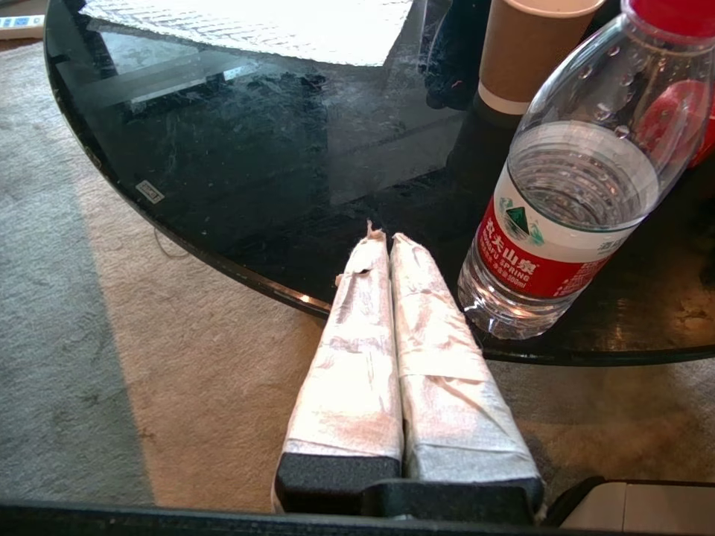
Identify whichever of the spot at pixel column 628, row 51 and the spot at pixel column 672, row 383 lies farther from the camera.
Answer: the spot at pixel column 672, row 383
Identify whichever of the spot at pixel column 180, row 428 and the spot at pixel column 242, row 190 lies farther from the camera.
Answer: the spot at pixel column 180, row 428
Identify whichever of the spot at pixel column 184, row 473 and the spot at pixel column 166, row 114 lies farther from the camera.
Answer: the spot at pixel column 184, row 473
Compute the depth of the spot at pixel column 575, row 435 in camera coordinates. Measure in inches.
Answer: ~27.9 in
Could you work out the distance between the spot at pixel column 166, row 114 and the spot at pixel column 628, row 51? Measure in inches.
Answer: ~13.9 in
How far is it from the spot at pixel column 242, row 190 over to the spot at pixel column 672, row 383? Measure in inches.
Answer: ~29.0 in
What distance is there between the spot at pixel column 575, row 435 and the spot at pixel column 184, row 473? Measure in inches.
Answer: ~22.3 in
